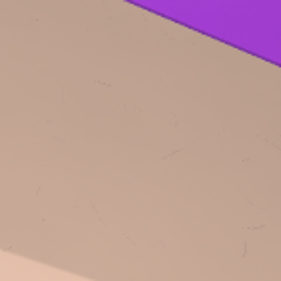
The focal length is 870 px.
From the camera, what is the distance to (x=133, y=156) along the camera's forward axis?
1.469 feet

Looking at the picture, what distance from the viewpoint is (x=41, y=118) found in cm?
44.4

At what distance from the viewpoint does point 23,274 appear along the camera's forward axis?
365mm

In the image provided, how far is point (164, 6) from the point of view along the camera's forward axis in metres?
0.216
